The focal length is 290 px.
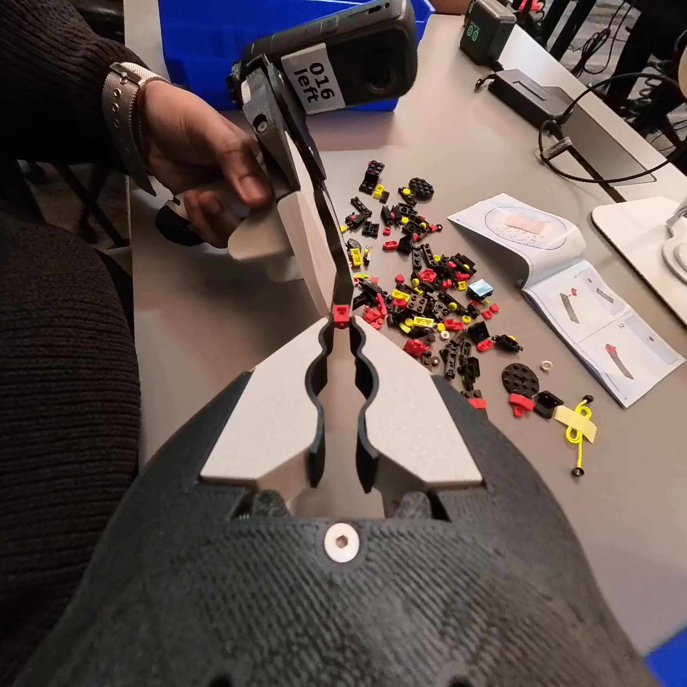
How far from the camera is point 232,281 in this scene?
25.5 cm

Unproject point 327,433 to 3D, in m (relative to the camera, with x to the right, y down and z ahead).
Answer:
(-0.011, 0.065, 0.210)

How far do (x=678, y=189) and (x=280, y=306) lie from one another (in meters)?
0.60

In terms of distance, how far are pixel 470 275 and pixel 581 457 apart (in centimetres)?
17.9

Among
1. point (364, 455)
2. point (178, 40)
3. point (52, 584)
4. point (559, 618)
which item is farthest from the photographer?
point (178, 40)

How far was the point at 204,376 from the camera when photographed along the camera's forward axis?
216 millimetres

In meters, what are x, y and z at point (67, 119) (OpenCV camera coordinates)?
(-0.191, -0.155, 0.200)

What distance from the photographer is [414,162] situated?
1.199 ft

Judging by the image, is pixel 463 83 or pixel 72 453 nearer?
pixel 72 453

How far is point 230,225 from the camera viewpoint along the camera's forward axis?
0.20m

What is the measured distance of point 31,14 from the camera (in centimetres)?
17.8

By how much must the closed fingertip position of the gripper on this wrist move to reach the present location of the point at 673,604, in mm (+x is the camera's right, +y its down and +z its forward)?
(219, 188, 39)

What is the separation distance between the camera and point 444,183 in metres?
0.36

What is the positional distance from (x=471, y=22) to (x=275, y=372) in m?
0.73

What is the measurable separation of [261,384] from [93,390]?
13.3 centimetres

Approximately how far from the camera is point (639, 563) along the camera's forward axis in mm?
199

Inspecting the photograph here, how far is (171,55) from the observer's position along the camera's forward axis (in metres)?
0.30

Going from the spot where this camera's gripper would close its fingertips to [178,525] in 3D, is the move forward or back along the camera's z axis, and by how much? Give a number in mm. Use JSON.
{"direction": "back", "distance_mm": 97}

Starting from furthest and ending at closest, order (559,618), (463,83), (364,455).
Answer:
(463,83) > (364,455) > (559,618)

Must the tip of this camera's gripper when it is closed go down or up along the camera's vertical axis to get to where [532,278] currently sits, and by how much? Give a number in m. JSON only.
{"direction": "up", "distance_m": 0.050}

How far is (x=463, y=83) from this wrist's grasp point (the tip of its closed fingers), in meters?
0.56

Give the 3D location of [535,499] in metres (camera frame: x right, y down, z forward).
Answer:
(0.040, 0.033, 0.060)

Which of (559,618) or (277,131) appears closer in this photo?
(559,618)

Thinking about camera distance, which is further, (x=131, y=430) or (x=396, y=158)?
(x=396, y=158)

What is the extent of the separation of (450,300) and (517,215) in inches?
5.94

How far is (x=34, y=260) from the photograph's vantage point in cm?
16.9

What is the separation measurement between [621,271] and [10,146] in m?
0.59
